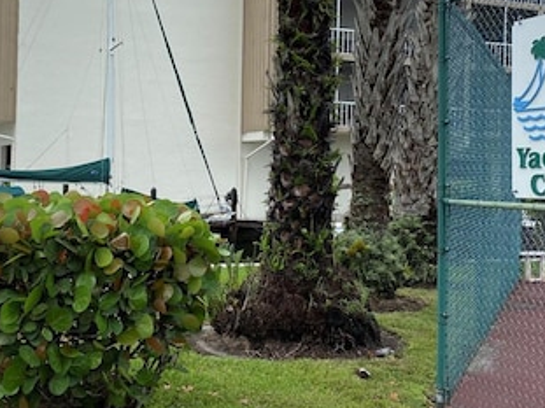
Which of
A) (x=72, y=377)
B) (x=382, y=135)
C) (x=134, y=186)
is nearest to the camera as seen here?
(x=72, y=377)

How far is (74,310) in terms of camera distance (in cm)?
404

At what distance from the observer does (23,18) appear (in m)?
25.8

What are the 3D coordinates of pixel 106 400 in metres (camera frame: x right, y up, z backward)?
(-0.91, -1.07, -4.50)

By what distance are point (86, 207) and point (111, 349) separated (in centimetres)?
75

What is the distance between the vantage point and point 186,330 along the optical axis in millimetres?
4478

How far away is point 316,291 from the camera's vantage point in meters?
7.55

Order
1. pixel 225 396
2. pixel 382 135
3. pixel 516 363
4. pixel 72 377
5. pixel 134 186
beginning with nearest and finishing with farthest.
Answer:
pixel 72 377 → pixel 225 396 → pixel 516 363 → pixel 382 135 → pixel 134 186

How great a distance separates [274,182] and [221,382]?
2.15 meters

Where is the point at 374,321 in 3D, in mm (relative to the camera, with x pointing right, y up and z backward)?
(950, -1097, -7862)

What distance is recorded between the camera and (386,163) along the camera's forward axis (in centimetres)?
1181

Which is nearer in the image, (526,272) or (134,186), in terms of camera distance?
(526,272)

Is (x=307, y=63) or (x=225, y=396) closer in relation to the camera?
(x=225, y=396)

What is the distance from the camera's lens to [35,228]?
3.96m

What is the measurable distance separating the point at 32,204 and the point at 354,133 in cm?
831

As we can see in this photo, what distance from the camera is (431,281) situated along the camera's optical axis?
1171 centimetres

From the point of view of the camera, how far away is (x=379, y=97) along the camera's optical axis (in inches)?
460

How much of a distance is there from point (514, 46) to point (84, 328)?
3.14m

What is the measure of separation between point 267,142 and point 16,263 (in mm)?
24120

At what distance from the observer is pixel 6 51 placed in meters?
25.7

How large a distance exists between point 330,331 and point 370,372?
819 mm

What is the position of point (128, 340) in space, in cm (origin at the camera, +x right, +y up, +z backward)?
(-72, -68, -413)

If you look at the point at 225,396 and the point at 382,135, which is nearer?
the point at 225,396
